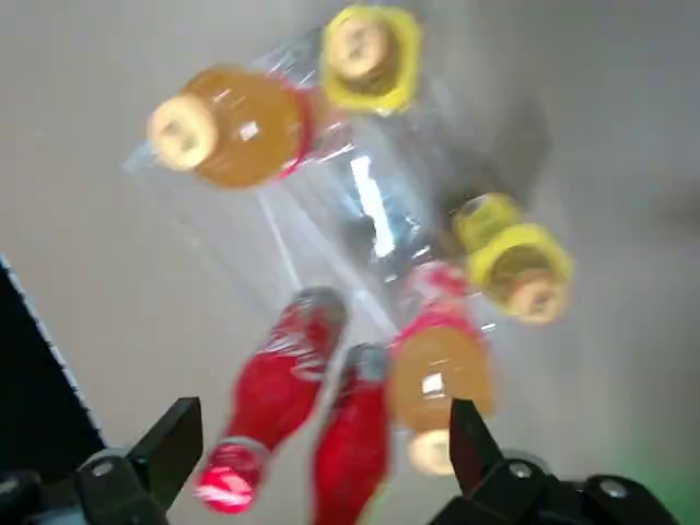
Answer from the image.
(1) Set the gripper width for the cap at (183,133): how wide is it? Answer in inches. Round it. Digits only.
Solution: 1
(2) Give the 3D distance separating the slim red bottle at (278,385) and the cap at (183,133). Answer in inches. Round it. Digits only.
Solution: 5
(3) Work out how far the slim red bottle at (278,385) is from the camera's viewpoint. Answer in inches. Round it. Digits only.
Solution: 9
